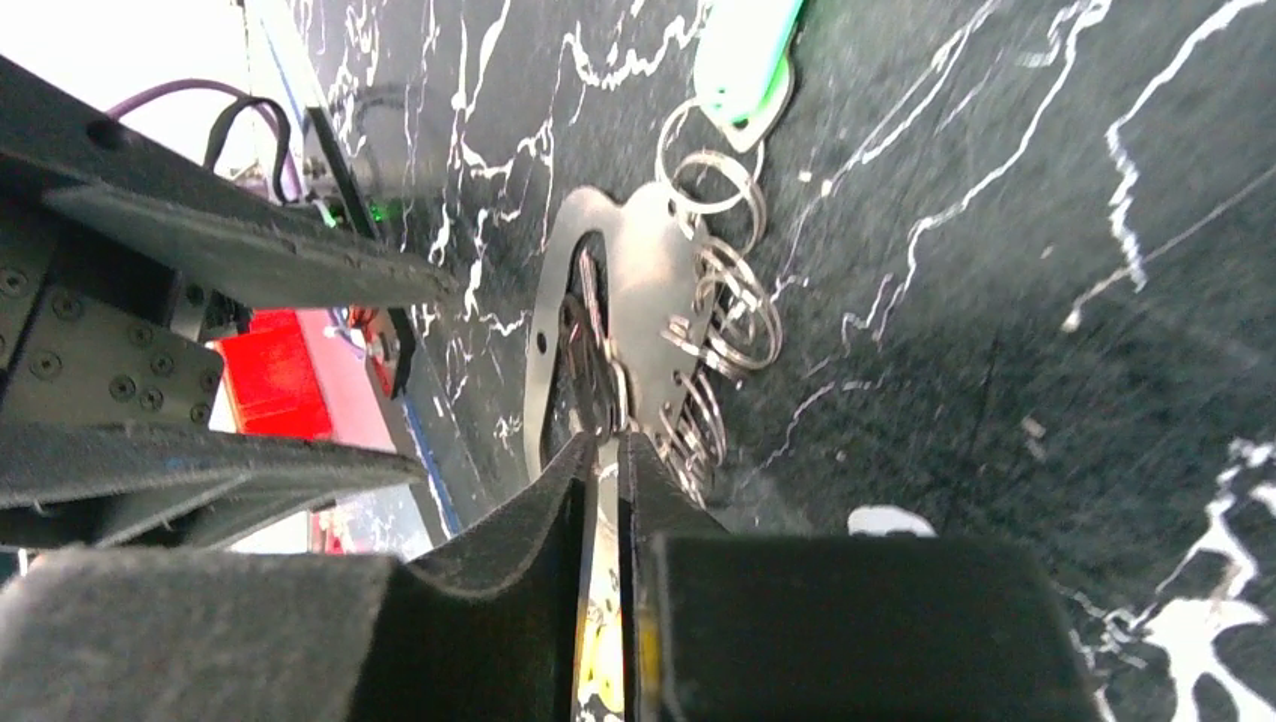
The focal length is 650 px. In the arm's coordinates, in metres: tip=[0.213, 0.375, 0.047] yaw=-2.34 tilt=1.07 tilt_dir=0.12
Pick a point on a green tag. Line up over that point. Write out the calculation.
Green tag: pixel (747, 33)
Going straight down, the gripper lands at: (702, 417)
Error right in the image ≈ 0.019 m
Error up in the image ≈ 0.085 m
Image right, in the arm's axes = (cos(yaw), sin(yaw)) = (cos(-2.34), sin(-2.34)) = (-0.696, -0.718)
Image up, in the arm's axes = (-sin(yaw), cos(yaw)) = (0.718, -0.696)
Move = error right · image right + error up · image up = 0.019 · (-0.696, -0.718) + 0.085 · (0.718, -0.696) = (0.048, -0.073) m
Goal = tip + move = (0.213, 0.375) + (0.048, -0.073) = (0.261, 0.302) m
Distance to move = √(0.048² + (-0.073)²) = 0.087 m
Lined up before moving (within 0.02 m)? 0.087 ≥ 0.02, so no
